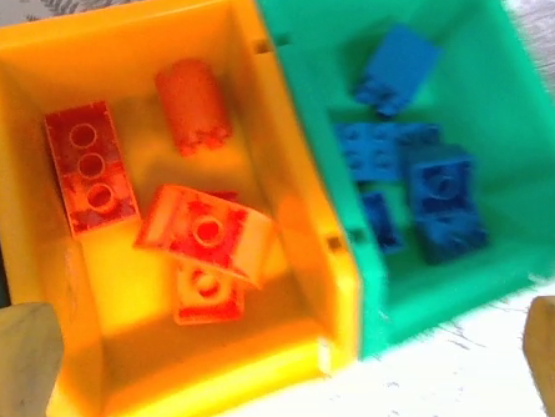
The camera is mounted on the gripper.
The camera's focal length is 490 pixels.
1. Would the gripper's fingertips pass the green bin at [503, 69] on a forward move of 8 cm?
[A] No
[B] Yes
A
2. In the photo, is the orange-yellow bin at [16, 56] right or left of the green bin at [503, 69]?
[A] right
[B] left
B
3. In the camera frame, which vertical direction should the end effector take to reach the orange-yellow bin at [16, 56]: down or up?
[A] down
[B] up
B
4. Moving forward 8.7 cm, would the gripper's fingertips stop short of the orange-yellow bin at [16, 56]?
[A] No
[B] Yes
B
